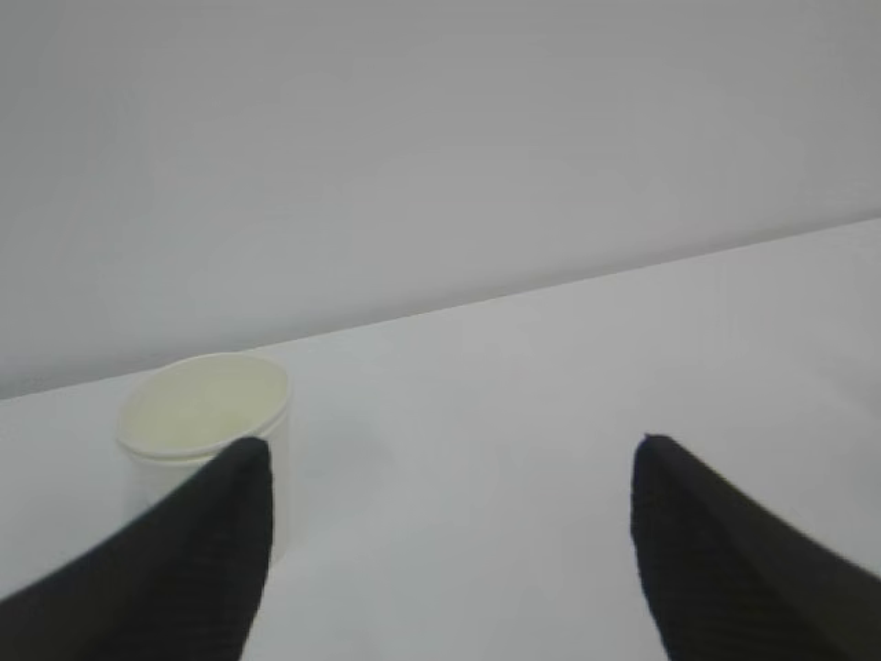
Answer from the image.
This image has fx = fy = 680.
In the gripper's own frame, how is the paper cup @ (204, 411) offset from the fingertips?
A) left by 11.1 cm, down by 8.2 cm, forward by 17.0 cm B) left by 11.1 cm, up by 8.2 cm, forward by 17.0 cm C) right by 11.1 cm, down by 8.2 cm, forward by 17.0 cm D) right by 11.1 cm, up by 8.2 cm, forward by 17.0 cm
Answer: A
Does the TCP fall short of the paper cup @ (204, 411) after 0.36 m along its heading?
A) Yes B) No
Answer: B
